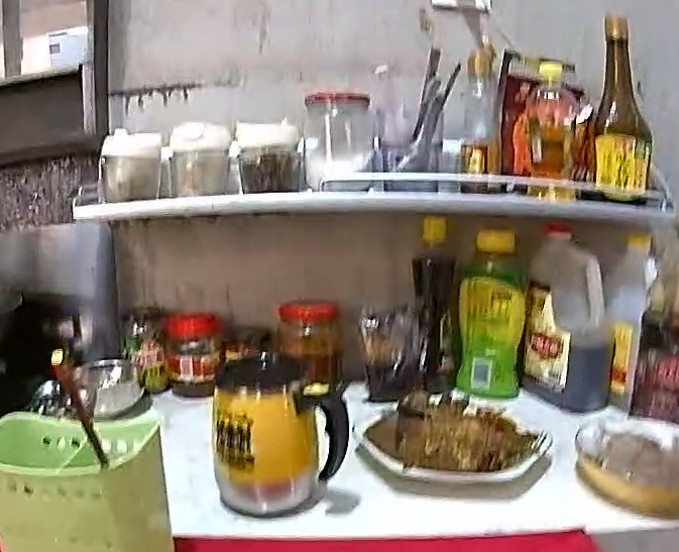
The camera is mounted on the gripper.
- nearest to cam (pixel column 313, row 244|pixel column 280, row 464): pixel column 280, row 464
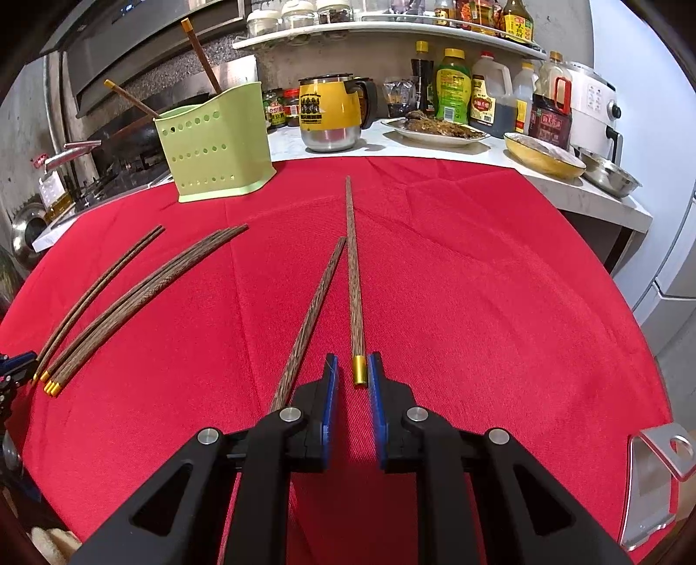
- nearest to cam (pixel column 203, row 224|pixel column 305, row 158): pixel column 203, row 224
